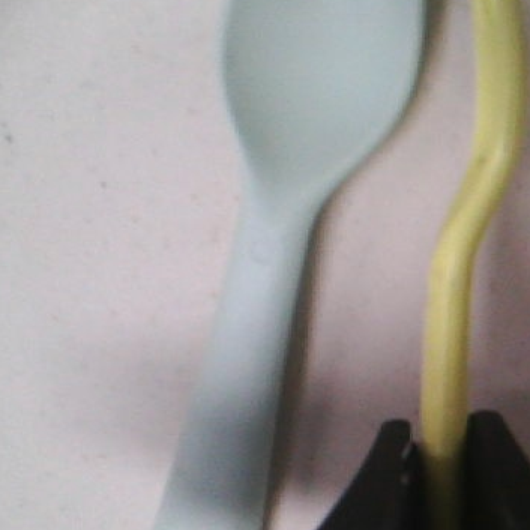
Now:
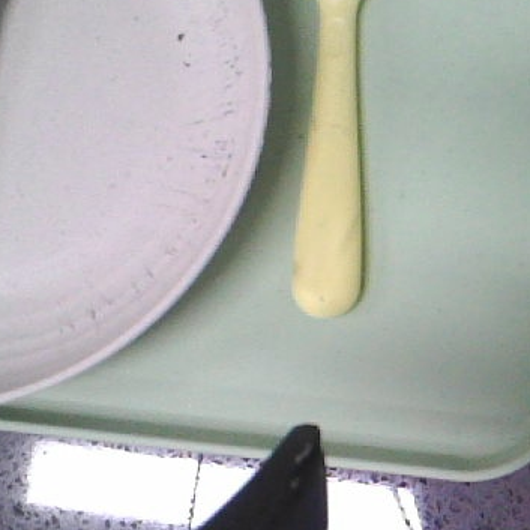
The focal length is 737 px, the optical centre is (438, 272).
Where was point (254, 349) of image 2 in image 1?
out of view
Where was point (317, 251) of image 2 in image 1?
out of view
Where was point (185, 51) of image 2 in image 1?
out of view
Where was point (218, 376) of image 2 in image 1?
out of view
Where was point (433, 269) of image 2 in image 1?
out of view
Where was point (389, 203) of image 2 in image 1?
out of view
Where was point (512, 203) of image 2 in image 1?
out of view
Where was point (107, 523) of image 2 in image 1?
out of view
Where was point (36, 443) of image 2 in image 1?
out of view
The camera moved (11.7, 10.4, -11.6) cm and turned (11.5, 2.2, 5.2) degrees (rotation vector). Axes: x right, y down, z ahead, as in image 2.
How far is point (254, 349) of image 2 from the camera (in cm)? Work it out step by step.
Same point in image 1: out of view, so can't triangulate
Depth ~ 24.0 cm
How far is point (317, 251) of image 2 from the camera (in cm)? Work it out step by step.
Same point in image 1: out of view, so can't triangulate
Depth ~ 23.7 cm
